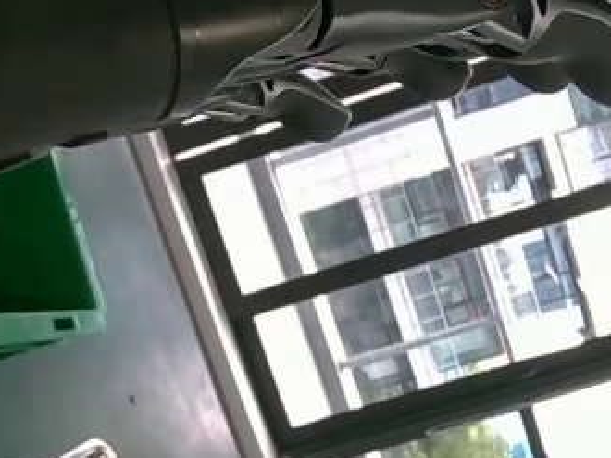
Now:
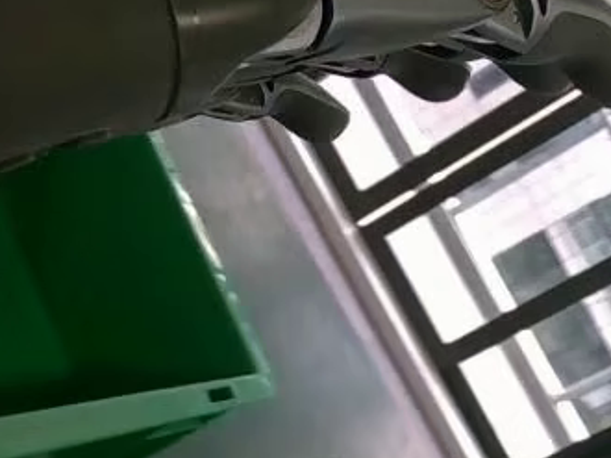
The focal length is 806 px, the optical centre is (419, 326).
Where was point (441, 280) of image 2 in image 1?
[249, 230]
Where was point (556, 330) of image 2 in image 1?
[351, 299]
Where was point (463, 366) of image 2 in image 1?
[257, 320]
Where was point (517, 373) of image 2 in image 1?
[307, 335]
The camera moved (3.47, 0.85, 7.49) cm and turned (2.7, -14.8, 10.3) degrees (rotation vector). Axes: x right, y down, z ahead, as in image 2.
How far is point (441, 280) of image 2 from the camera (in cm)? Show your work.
Match in image 1: (249, 230)
Lens distortion: small
Corrected for the turn = (249, 230) rotated by (-2.7, 14.8, -10.3) degrees = (448, 283)
Disparity in x = 448 − 441 = 7 px, too small to triangulate
Depth ≈ 274.3 cm
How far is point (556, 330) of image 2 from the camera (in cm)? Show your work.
Match in image 1: (351, 299)
Lens distortion: small
Corrected for the turn = (351, 299) rotated by (-2.7, 14.8, -10.3) degrees = (559, 331)
Disparity in x = 559 − 556 = 3 px, too small to triangulate
Depth ≈ 265.3 cm
